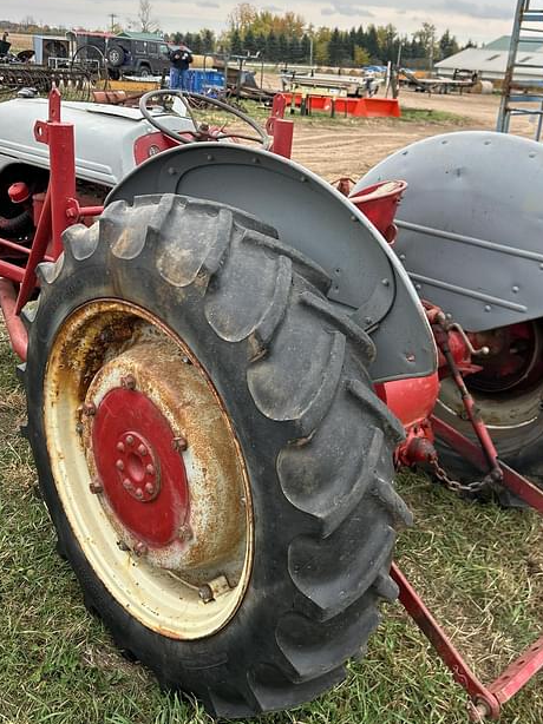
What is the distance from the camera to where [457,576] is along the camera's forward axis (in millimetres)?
2525

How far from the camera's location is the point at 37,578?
92.2 inches

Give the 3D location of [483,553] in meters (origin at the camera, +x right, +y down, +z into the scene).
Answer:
(0.75, 0.67, 2.63)

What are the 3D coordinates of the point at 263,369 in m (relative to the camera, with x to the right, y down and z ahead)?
(-0.01, 0.01, 1.42)

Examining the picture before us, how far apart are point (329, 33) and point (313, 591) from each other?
76621 mm

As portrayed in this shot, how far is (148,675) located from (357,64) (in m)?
70.3

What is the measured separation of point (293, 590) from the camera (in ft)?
4.85

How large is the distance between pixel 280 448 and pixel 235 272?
362 mm

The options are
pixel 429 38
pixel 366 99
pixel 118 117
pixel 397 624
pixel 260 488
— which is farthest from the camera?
pixel 429 38

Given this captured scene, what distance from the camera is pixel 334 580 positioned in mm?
1482

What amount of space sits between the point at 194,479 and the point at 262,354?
1.61 ft

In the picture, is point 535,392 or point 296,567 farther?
point 535,392

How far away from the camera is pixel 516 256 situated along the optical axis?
7.41 ft

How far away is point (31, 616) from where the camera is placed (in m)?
2.20

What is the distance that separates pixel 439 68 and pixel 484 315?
183 ft

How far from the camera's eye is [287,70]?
33.3 meters

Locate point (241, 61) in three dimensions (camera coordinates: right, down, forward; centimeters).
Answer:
(-90, -899, 2145)

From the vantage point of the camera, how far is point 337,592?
1.47 metres

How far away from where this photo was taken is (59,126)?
2.35m

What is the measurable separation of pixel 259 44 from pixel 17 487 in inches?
2318

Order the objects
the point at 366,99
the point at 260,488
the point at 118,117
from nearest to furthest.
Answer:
the point at 260,488 → the point at 118,117 → the point at 366,99

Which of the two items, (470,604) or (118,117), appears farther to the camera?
(118,117)
